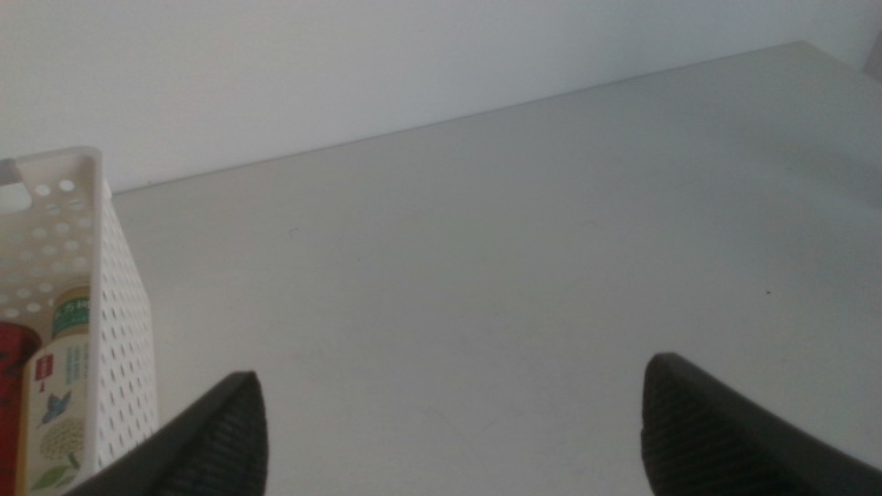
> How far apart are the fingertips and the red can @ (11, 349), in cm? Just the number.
43.8
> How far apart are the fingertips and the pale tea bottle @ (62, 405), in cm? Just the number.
34.1
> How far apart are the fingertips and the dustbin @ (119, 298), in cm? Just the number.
33.3
